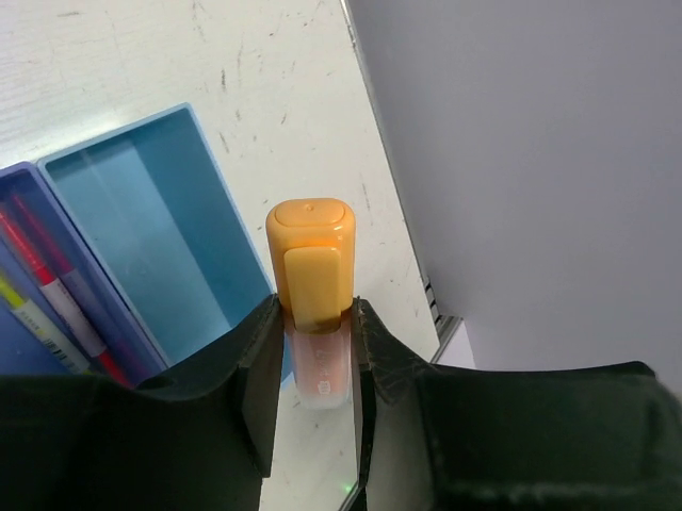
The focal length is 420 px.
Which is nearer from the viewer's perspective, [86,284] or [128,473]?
[128,473]

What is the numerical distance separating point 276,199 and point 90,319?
16.3cm

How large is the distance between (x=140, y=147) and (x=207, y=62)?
85 millimetres

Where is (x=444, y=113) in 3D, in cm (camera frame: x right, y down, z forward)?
(12.1, -15.9, 45.2)

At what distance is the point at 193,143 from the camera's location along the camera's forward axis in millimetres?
212

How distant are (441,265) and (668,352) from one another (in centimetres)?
27.7

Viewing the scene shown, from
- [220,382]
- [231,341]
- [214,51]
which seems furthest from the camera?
[214,51]

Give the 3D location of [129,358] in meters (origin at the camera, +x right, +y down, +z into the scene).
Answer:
(-0.111, 0.054, 0.227)

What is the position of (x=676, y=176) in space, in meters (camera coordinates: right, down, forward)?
(0.307, -0.075, 0.370)

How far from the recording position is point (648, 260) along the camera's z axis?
42.6 centimetres

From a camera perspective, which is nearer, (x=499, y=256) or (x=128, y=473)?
(x=128, y=473)

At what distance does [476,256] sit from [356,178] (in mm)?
222

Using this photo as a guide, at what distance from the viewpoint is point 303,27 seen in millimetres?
352

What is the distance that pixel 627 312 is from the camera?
0.47m

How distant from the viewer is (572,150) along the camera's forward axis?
0.41m

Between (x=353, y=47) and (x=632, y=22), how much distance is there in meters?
0.23

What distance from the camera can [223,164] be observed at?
29.9 centimetres

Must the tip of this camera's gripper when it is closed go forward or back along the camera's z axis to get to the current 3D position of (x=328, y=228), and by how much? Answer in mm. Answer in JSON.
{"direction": "back", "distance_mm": 36}

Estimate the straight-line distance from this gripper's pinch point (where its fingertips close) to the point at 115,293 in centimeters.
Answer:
9.3

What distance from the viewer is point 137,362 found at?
8.63 inches

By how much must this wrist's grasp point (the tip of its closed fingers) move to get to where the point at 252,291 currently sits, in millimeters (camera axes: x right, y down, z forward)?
(-45, 3, 112)

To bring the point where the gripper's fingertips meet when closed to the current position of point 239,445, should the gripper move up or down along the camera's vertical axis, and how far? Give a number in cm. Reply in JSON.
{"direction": "down", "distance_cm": 1.8}

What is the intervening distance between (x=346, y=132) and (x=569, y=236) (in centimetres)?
27.2

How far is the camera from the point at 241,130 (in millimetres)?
310

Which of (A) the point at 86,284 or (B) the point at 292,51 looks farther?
(B) the point at 292,51

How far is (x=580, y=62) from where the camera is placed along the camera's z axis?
1.180ft

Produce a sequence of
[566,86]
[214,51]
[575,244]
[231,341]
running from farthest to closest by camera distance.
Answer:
[575,244], [566,86], [214,51], [231,341]
